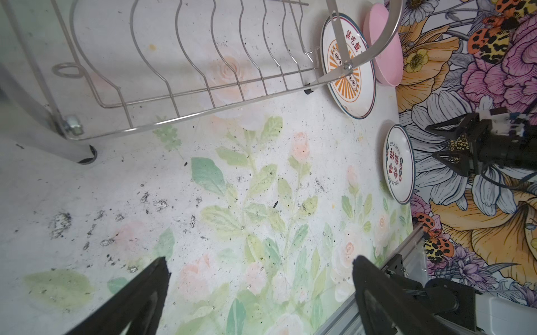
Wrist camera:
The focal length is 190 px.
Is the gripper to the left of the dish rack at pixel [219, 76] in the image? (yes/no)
No.
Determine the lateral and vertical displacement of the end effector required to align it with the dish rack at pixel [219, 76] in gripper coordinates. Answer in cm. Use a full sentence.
The sideways and vertical offset from the gripper's axis to the dish rack at pixel [219, 76] is 5.0 cm left and 7.1 cm up.
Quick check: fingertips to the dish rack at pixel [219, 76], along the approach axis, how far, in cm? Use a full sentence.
In the pointing direction, the distance still to close between the jaws and the dish rack at pixel [219, 76] is 19.1 cm.
